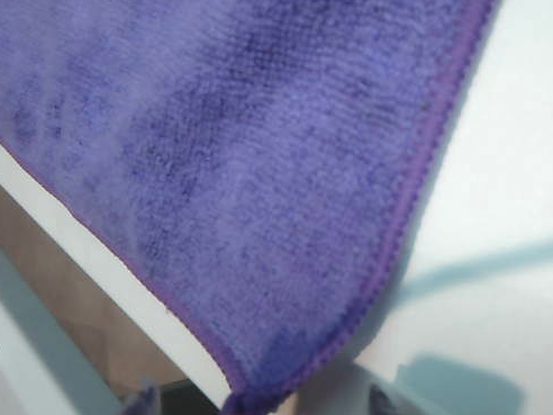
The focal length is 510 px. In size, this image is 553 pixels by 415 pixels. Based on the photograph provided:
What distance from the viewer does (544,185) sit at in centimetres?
8.4

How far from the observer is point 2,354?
27.6 centimetres

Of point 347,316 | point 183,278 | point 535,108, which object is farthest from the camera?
point 183,278

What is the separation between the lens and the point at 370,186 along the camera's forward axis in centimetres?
10.2

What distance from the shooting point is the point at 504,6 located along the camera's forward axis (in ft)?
0.281

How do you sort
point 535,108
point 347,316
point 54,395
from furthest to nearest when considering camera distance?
point 54,395
point 347,316
point 535,108

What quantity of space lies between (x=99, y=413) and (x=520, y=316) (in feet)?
0.641

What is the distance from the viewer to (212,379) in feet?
0.501

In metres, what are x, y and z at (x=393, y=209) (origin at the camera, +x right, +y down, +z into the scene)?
(0.023, 0.000, 0.100)

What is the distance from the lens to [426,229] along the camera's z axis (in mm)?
100

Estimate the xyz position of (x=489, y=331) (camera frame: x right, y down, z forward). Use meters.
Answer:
(0.039, 0.023, 0.093)

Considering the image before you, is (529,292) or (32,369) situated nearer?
(529,292)

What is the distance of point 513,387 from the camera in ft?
0.297

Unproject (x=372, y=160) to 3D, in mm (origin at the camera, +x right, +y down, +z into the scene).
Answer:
(19, -9, 101)

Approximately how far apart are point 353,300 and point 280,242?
0.022 m

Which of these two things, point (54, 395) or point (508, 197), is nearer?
point (508, 197)

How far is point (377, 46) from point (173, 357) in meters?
0.117

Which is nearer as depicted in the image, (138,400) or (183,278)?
(138,400)

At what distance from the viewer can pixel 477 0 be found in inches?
3.35

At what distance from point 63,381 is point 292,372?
0.169 meters

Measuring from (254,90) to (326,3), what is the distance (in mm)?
27

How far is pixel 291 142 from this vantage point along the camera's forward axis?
0.113 metres
